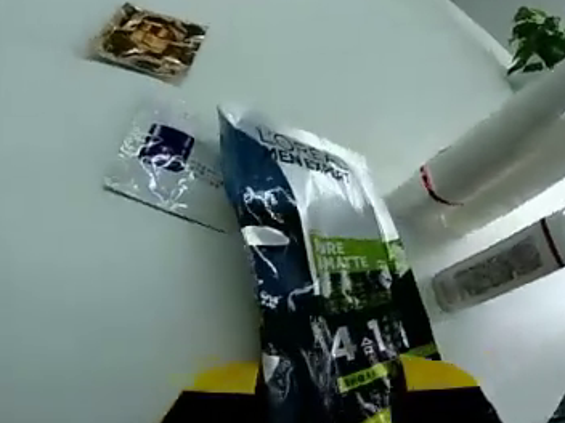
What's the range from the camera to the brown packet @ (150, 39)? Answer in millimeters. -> 179 mm.
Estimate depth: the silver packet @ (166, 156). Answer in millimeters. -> 152 mm.
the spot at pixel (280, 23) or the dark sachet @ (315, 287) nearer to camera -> The dark sachet @ (315, 287).
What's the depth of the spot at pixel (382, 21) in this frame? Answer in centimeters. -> 39.1 cm.
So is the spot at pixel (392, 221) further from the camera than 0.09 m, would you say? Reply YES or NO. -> YES.
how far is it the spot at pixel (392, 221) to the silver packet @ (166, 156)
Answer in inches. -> 5.4 in.
